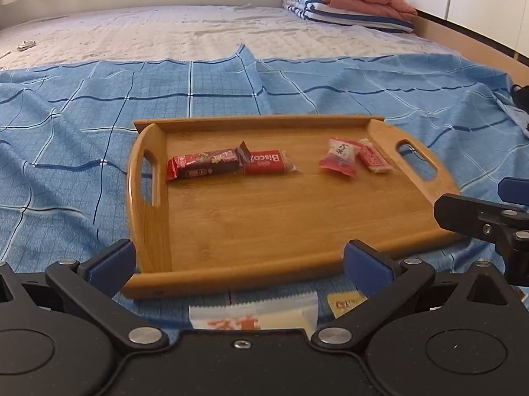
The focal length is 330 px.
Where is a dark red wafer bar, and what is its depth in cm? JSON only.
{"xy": [221, 161], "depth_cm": 34.2}
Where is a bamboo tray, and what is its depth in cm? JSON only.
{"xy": [228, 231], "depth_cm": 28.7}
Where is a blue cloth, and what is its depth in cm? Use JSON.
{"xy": [11, 163], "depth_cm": 31.2}
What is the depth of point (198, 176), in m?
0.346
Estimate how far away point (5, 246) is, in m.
0.239
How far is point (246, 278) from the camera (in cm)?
23.0
